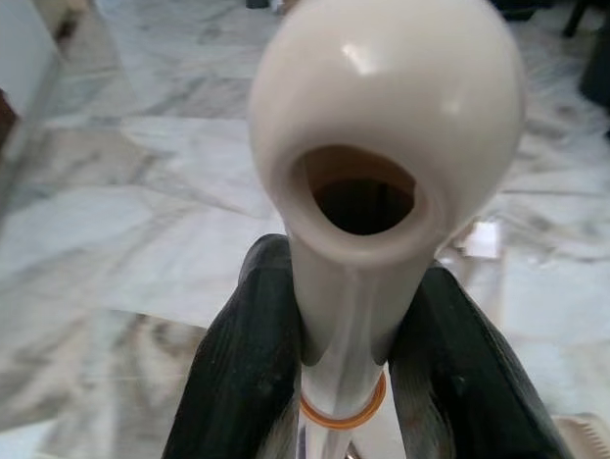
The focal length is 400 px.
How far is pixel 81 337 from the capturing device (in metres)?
0.892

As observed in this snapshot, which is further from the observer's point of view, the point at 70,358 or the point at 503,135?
the point at 70,358

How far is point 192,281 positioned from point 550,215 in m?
0.925

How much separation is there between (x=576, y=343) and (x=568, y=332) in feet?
0.080

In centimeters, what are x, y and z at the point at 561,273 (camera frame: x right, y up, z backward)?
(59.6, -10.2, -91.8)

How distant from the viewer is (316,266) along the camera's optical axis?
0.202 ft

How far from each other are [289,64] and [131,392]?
0.908m

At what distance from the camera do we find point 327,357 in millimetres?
79

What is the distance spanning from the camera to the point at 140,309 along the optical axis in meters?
0.924

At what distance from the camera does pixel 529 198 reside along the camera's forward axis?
1071mm

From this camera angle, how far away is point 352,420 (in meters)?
0.104

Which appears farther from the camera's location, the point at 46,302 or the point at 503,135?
the point at 46,302

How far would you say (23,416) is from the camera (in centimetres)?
81.2

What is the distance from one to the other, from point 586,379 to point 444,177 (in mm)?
959

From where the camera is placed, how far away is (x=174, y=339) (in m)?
0.876

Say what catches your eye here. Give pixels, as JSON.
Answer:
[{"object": "cream plastic broom handle", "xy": [372, 164]}]

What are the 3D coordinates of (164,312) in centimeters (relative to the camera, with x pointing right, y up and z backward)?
(-32.1, -18.9, -91.6)

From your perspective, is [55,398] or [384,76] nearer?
[384,76]
